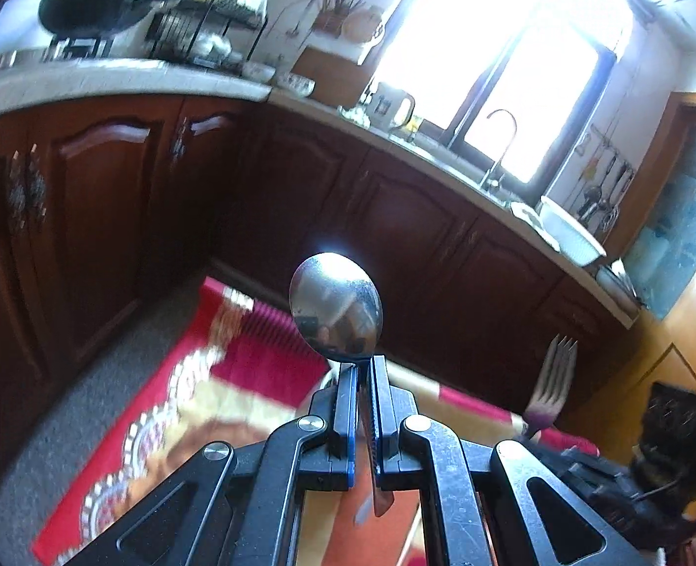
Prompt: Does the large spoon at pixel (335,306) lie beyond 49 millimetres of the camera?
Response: Yes.

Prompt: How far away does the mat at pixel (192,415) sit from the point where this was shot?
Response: 289 millimetres.

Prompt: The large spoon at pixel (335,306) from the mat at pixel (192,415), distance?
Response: 287 millimetres.

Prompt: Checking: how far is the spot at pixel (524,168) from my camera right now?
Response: 1316 millimetres.

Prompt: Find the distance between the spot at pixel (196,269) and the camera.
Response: 1134 millimetres.

